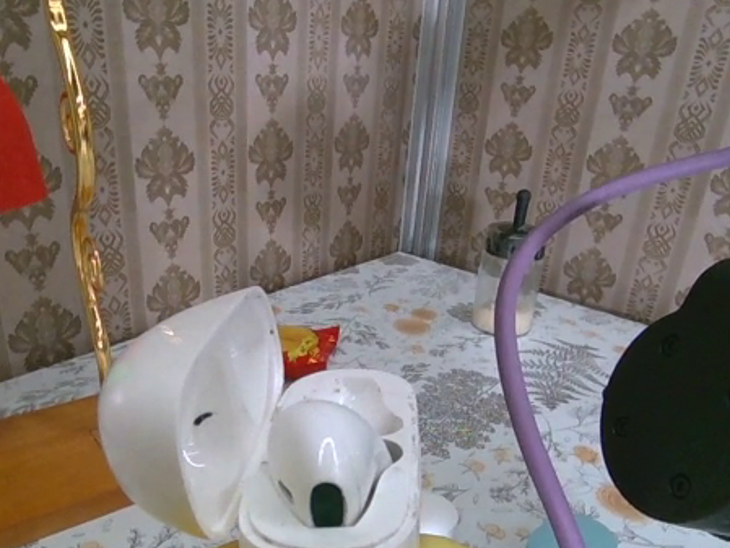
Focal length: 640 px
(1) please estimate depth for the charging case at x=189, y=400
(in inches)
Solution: 2.7
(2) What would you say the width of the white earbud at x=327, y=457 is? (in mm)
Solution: 13
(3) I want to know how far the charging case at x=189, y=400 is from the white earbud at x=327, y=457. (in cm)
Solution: 1.6
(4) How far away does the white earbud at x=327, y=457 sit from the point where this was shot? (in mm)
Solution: 66
